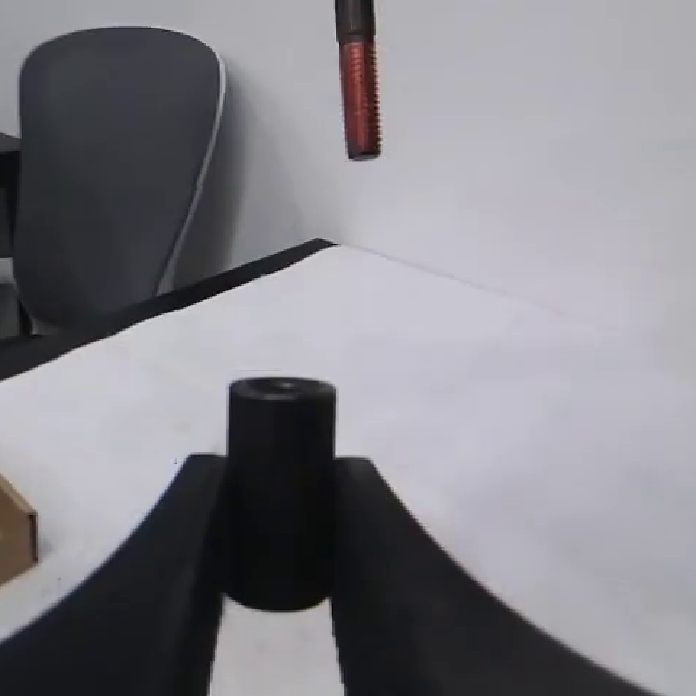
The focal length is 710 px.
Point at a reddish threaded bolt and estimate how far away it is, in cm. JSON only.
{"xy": [358, 92], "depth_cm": 17.2}
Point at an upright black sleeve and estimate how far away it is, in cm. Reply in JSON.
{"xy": [283, 419], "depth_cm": 10.6}
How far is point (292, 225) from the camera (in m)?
1.035
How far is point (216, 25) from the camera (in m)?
0.995
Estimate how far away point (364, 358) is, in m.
0.690
